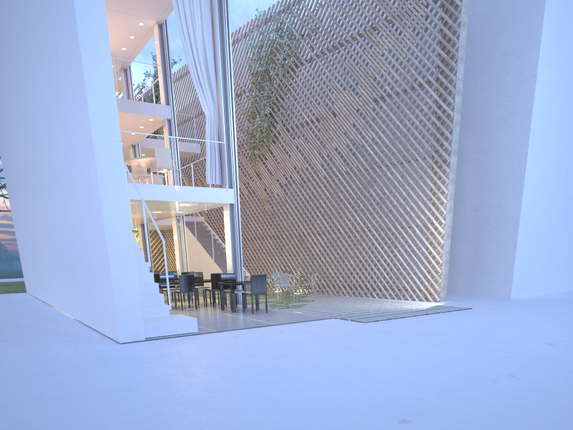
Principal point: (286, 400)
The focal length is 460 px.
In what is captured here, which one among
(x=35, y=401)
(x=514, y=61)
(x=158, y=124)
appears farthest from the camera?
(x=158, y=124)

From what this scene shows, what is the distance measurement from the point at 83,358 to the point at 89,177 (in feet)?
4.55

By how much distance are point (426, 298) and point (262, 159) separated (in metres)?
3.97

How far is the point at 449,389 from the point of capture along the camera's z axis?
2.15 metres

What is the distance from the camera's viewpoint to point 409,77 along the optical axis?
212 inches

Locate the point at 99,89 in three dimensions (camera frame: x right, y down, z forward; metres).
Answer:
(-1.23, -2.05, 3.04)

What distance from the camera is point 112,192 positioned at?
323 centimetres

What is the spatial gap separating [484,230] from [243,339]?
4275 millimetres

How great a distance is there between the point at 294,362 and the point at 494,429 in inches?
53.4

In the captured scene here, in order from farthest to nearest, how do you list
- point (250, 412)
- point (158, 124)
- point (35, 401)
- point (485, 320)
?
1. point (158, 124)
2. point (485, 320)
3. point (35, 401)
4. point (250, 412)

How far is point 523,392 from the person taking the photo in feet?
6.81

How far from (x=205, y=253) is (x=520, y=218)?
5308 millimetres

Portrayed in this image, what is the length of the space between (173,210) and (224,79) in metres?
1.69

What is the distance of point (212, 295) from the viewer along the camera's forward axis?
225 inches

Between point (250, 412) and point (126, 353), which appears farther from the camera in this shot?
point (126, 353)

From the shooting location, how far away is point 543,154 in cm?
562

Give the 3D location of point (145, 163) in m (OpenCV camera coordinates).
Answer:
(-1.72, -2.89, 5.64)

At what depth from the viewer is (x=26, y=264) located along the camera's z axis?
8.59 meters

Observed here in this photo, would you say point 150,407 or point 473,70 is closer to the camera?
point 150,407

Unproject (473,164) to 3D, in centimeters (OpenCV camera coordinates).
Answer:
(246, -309, 605)

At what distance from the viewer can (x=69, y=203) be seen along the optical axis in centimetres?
415

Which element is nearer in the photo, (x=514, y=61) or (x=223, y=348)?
(x=223, y=348)

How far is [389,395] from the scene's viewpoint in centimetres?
209
